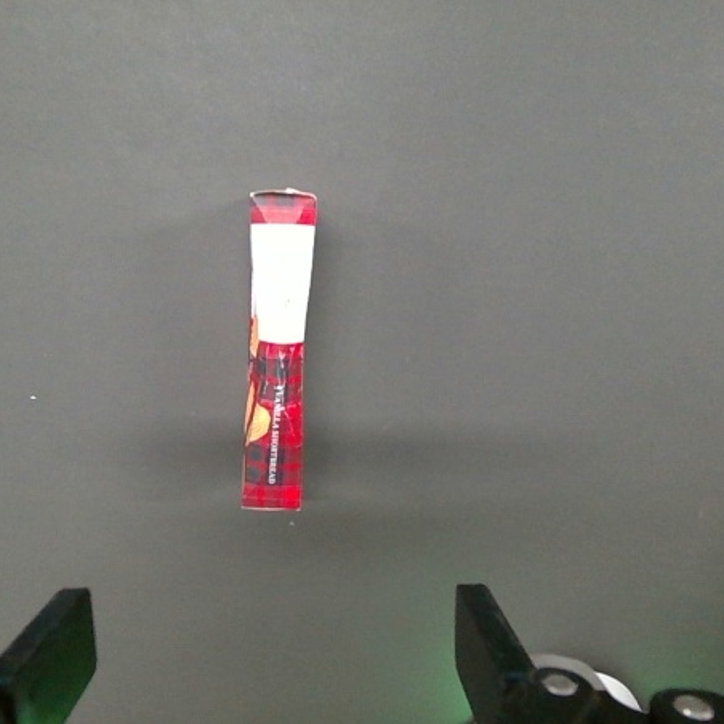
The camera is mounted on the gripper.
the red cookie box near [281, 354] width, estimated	36 mm
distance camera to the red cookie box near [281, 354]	399 mm
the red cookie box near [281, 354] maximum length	213 mm
